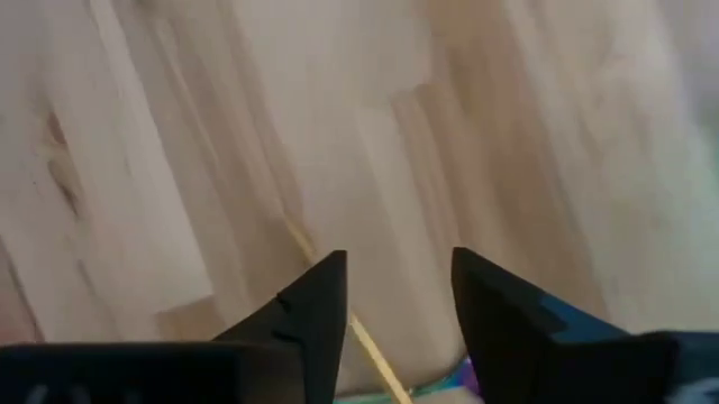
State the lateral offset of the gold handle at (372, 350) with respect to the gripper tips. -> left by 0.008 metres
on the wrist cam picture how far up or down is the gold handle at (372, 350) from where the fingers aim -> down by 0.064 metres
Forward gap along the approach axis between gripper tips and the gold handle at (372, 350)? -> 0.035 metres
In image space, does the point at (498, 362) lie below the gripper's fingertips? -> yes
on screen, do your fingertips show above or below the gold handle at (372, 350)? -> above
